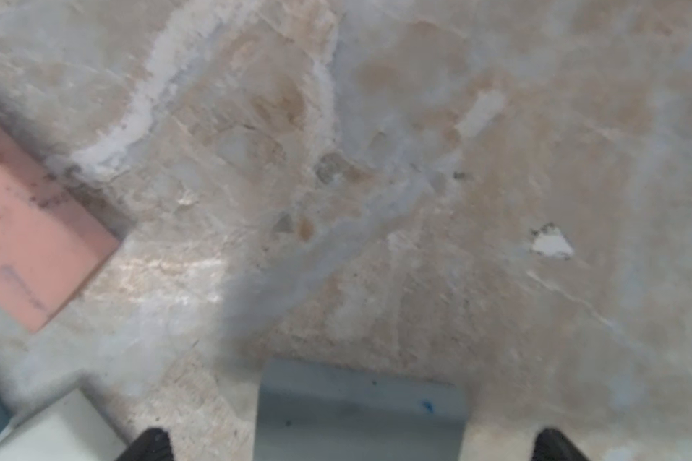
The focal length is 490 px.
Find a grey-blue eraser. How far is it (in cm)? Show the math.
Position in the image: (356, 433)
Endpoints: (257, 416), (460, 449)
Size in the image = sqrt((460 - 257)^2 + (449 - 416)^2) = 206 px
Physical size: about 4.4 cm
Distance = focal length * physical size / size in the image = 490 * 4.4 / 206 = 10.5 cm
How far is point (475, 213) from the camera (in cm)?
10.2
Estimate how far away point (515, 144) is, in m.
0.10
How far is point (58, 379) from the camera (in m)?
0.12
